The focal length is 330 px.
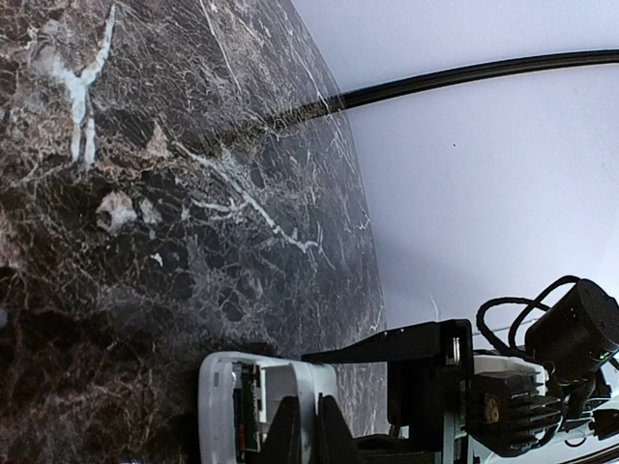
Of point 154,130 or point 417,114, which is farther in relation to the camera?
point 417,114

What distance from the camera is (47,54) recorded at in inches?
2.69

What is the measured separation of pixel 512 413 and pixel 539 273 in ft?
2.275

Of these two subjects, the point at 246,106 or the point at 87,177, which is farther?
the point at 246,106

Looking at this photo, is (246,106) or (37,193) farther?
(246,106)

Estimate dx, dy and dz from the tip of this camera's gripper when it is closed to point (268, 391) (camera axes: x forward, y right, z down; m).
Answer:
(0.010, -0.013, -0.001)

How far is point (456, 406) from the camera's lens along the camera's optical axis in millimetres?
164

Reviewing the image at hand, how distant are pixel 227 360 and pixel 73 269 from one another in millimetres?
63

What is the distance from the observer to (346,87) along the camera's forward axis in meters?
0.734

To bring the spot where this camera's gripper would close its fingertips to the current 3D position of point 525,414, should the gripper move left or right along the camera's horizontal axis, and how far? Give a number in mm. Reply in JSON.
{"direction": "right", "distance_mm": 83}

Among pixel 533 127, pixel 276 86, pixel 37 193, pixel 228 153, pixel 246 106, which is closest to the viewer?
pixel 37 193

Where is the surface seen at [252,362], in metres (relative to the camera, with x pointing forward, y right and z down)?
(0.114, -0.018, 0.047)

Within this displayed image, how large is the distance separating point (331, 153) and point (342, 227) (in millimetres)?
101

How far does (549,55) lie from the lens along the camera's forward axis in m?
0.601

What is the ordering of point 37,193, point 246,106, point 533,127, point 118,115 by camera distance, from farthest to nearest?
point 533,127 → point 246,106 → point 118,115 → point 37,193

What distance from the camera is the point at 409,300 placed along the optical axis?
2.277ft

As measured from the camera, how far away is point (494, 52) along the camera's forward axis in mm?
621

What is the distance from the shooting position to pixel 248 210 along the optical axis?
178mm

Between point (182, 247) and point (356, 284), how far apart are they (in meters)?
0.321

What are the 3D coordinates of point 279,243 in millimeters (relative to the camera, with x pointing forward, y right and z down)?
(210, -14, 6)

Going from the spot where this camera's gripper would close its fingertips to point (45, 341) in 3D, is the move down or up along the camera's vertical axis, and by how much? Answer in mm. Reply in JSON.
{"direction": "up", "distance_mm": 28}

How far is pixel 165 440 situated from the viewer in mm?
87

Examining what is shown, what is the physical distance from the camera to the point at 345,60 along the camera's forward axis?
63.1 centimetres

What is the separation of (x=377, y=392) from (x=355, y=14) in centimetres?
62.0

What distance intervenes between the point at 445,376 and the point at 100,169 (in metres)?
0.198

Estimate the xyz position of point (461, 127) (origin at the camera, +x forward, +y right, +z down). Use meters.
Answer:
(0.701, 0.382, -0.253)

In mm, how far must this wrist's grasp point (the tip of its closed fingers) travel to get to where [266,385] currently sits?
18
